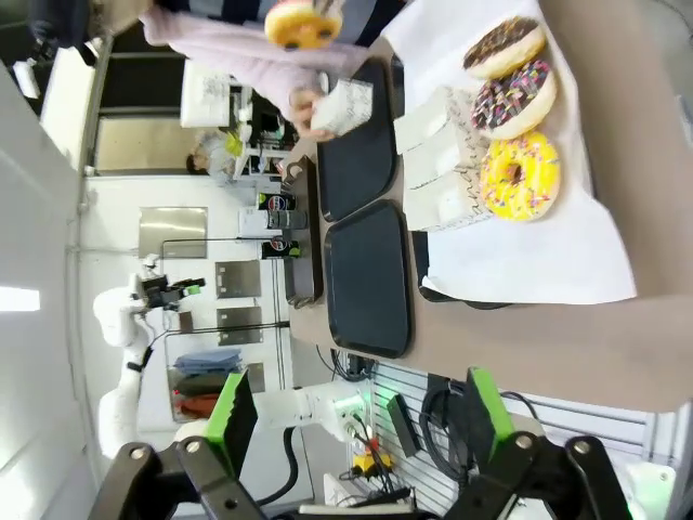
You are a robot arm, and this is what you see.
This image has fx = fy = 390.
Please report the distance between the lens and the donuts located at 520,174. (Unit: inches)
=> About 13 in.
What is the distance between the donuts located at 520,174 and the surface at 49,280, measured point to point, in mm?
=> About 3383 mm.
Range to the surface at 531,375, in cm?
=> About 38 cm.
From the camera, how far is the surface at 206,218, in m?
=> About 3.79 m.
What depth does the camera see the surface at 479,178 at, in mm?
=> About 387 mm.
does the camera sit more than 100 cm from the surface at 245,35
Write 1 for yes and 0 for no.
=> 0
